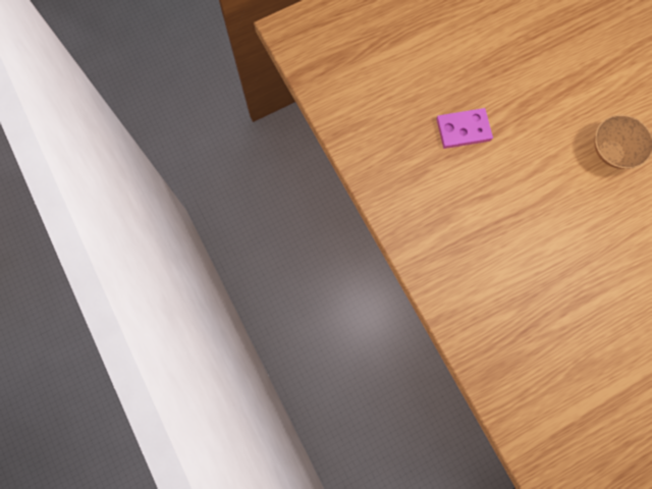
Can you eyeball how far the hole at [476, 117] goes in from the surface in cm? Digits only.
0.7

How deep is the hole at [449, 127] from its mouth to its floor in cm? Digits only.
0.7

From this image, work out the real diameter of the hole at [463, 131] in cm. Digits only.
1.4

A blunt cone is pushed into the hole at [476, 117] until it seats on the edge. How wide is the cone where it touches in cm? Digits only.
1.4

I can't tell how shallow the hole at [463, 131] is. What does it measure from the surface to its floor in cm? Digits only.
0.8

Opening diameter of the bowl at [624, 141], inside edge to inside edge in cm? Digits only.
8.7

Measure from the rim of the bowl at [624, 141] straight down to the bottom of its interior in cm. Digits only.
4.2

